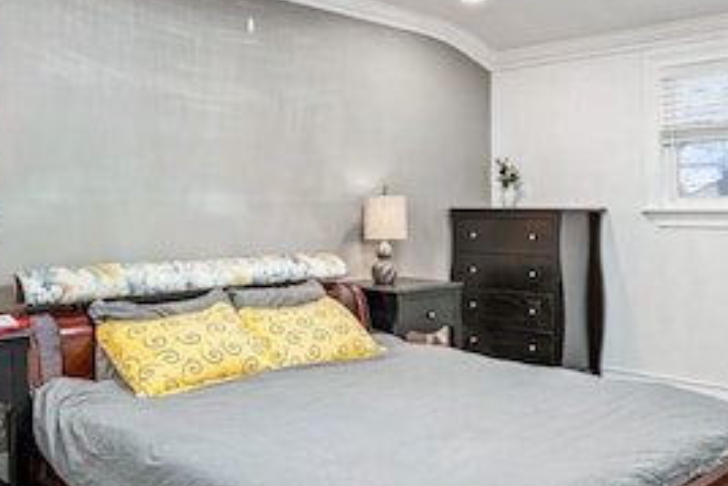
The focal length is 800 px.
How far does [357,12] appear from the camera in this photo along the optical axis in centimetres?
467

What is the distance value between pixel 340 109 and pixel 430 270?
4.33 ft

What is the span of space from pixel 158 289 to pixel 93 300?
1.03 feet

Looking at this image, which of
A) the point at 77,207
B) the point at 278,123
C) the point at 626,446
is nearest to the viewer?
the point at 626,446

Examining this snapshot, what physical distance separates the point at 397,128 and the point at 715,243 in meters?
2.04

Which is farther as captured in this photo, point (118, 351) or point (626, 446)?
point (118, 351)

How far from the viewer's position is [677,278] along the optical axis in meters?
5.00

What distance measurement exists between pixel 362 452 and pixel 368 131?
2844 mm

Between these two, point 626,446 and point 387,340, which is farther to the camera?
point 387,340

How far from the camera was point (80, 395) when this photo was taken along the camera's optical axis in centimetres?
292

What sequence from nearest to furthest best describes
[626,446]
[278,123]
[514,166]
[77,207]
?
[626,446], [77,207], [278,123], [514,166]

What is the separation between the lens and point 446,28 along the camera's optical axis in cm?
524

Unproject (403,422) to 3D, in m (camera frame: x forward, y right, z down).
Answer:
(2.60, 0.12, 0.57)

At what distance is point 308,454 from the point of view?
228cm

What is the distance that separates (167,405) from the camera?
2779 millimetres

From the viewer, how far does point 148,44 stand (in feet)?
12.3

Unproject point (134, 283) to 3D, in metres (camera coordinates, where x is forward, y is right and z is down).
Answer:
(3.52, -1.02, 0.18)

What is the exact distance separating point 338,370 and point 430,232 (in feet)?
7.08

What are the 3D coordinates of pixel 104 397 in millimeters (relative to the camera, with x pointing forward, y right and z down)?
(2894, -941, 556)

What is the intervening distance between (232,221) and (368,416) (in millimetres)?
1781

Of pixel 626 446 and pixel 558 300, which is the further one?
pixel 558 300

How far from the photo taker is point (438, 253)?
17.7ft

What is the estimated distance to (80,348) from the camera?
10.5ft
